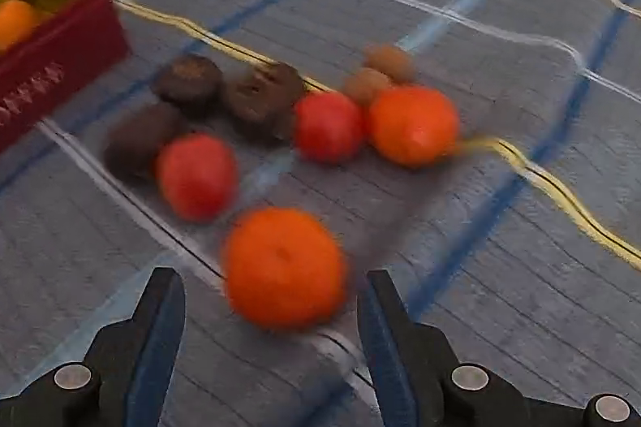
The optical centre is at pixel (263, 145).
Input: Express the location of the tangerine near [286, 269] relative to the camera as a 3D vector in centimeters, with the axes being x right, y down, z forward.
Output: (0.6, 3.7, 15.2)
